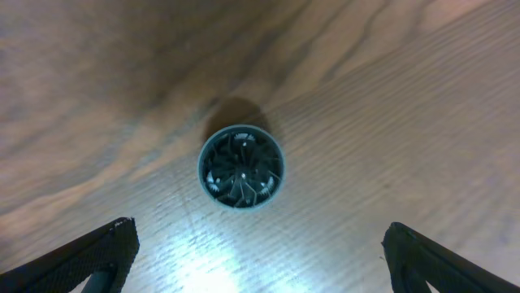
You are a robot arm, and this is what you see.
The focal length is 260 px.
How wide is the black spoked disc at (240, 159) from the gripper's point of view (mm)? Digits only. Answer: 49
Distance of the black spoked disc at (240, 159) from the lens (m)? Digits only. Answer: 0.149
